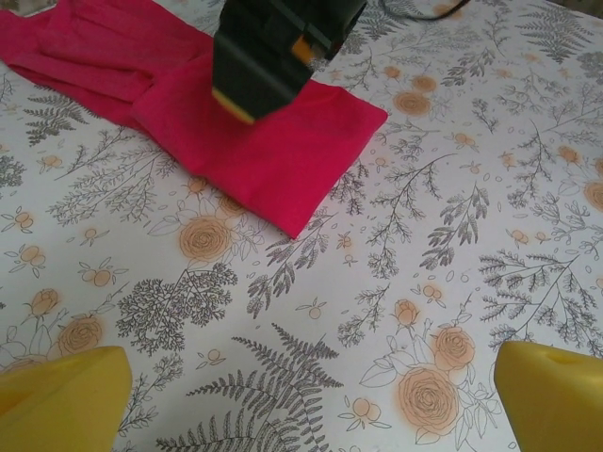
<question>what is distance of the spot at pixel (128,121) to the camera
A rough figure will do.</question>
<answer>345 mm.</answer>
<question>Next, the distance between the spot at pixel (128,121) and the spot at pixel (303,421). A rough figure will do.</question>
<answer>301 mm.</answer>
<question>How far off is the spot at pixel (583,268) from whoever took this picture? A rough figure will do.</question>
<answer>291 mm.</answer>
